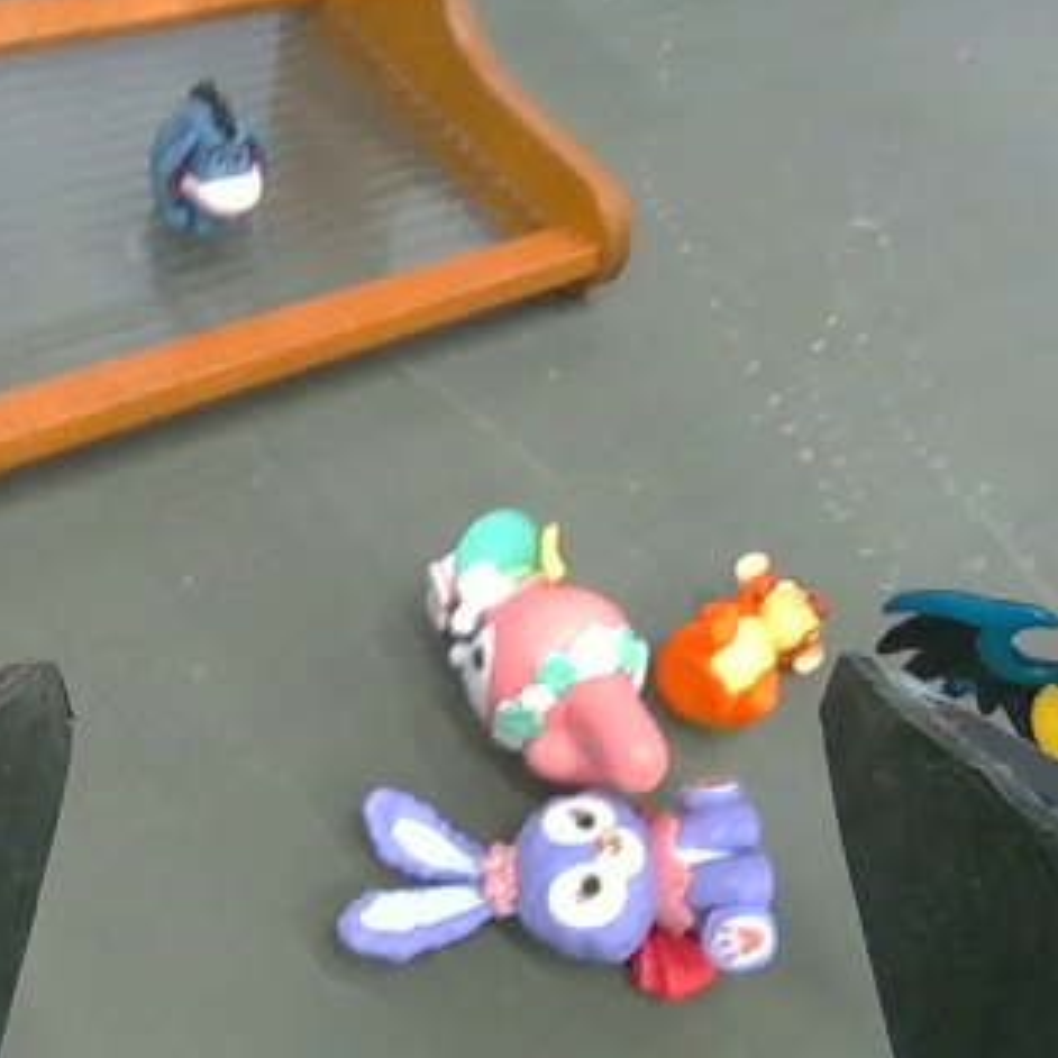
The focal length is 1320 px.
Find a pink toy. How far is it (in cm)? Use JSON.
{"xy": [544, 655], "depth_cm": 29.1}
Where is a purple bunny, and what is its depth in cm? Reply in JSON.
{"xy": [665, 894], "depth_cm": 27.6}
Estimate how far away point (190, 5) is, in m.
0.467
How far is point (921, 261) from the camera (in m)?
0.490
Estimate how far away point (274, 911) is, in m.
0.284
